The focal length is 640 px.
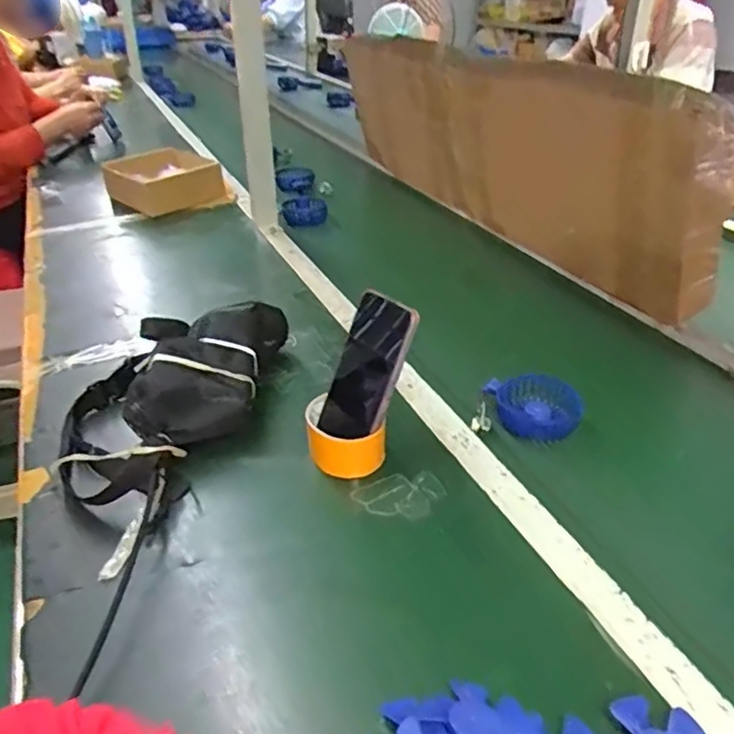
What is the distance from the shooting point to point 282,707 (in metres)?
0.45

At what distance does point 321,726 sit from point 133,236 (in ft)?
3.21

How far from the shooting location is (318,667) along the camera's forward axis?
48.1 centimetres

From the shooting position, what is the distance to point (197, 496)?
59.9cm

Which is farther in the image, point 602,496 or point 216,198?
point 216,198

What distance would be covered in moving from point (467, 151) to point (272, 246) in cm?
40.0

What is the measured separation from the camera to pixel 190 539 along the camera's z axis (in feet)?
1.83

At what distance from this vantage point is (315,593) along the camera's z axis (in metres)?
0.54

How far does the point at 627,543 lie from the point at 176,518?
0.58 metres

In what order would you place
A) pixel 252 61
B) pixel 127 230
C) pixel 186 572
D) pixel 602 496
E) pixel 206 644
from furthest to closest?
pixel 127 230 → pixel 252 61 → pixel 602 496 → pixel 186 572 → pixel 206 644

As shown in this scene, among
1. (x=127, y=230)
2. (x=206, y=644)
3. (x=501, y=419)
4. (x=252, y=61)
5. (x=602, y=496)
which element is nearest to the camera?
(x=206, y=644)

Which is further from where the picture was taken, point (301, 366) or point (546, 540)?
point (301, 366)

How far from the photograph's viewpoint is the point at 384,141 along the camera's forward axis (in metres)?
1.49

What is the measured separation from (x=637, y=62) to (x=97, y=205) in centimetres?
108.8

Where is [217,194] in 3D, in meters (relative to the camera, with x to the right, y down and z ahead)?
(-0.298, -0.343, 1.270)

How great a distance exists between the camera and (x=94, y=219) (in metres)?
1.23

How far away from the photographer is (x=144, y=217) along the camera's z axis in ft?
4.09

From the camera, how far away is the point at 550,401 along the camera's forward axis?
2.225 ft

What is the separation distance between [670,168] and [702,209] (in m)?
0.06

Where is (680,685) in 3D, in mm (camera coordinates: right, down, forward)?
(212, 215, 432)

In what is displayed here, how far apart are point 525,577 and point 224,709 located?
0.25m

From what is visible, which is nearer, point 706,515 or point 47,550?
point 47,550

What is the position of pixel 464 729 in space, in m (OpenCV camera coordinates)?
(0.060, 0.223, 0.393)
